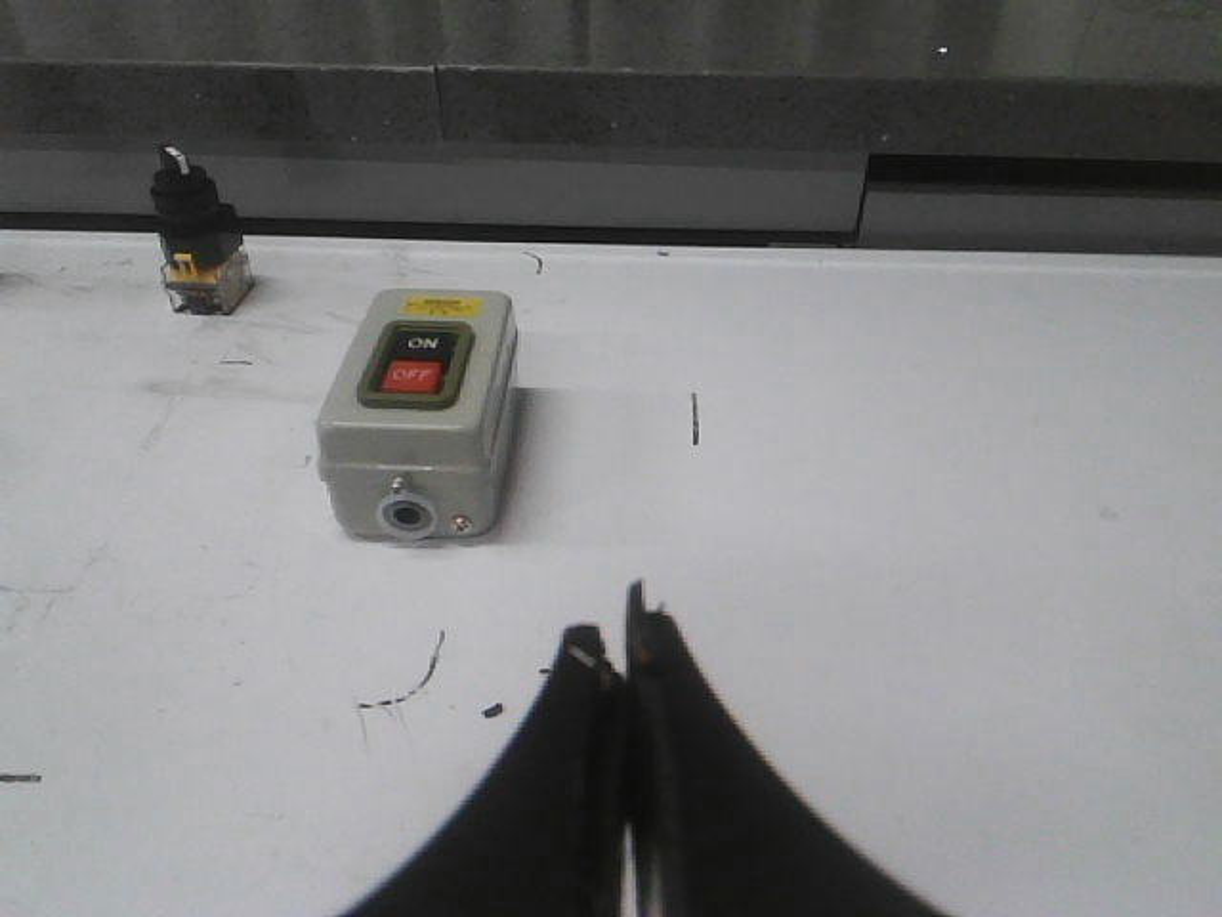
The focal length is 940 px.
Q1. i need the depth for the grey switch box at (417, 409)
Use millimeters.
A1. about 310 mm

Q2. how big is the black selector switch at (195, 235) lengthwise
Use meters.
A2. about 0.071 m

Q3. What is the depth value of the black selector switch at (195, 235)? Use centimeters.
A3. about 43.7 cm

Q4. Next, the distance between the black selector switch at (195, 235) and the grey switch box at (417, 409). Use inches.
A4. about 7.8 in

